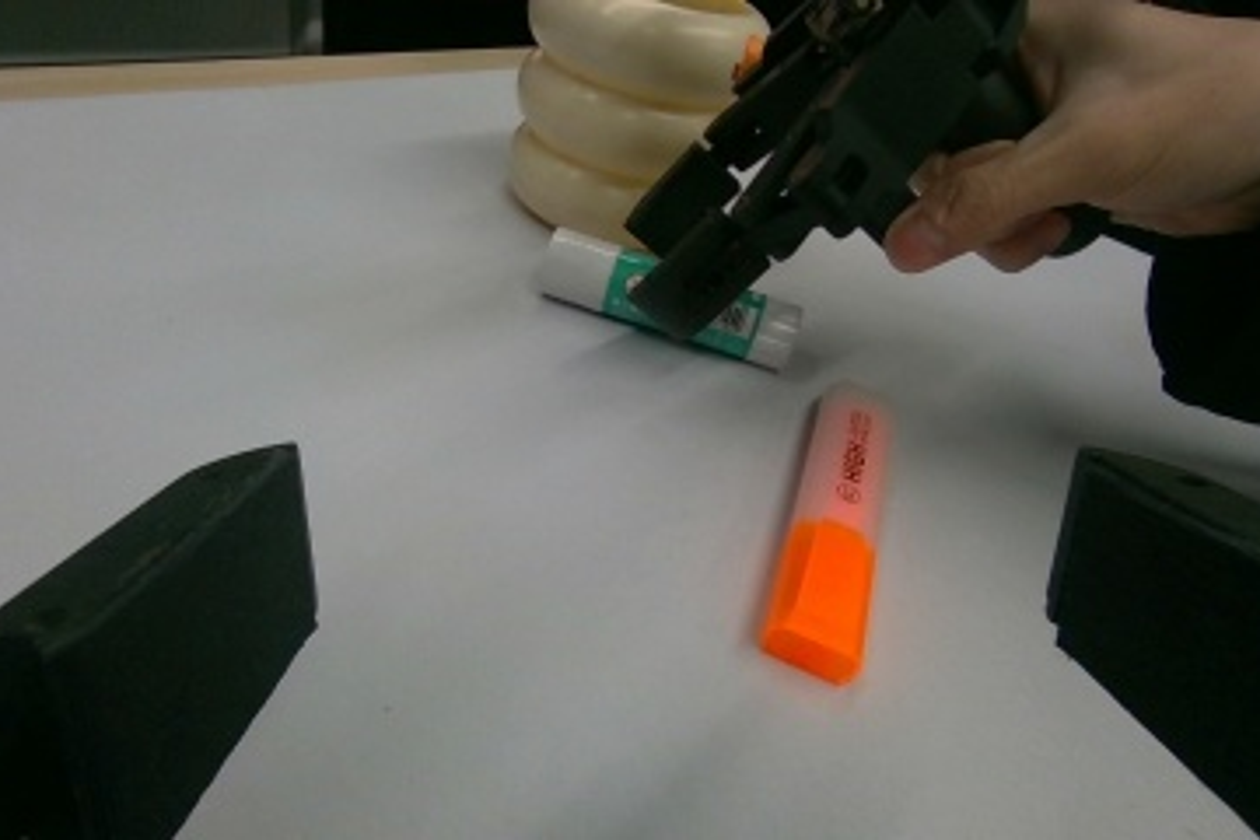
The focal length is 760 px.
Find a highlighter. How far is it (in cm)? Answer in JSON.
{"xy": [827, 565], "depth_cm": 20.0}
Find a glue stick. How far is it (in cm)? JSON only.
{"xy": [593, 271], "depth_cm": 28.2}
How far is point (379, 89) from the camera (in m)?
0.422
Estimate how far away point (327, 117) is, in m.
0.378
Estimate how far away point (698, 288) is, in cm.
23.3
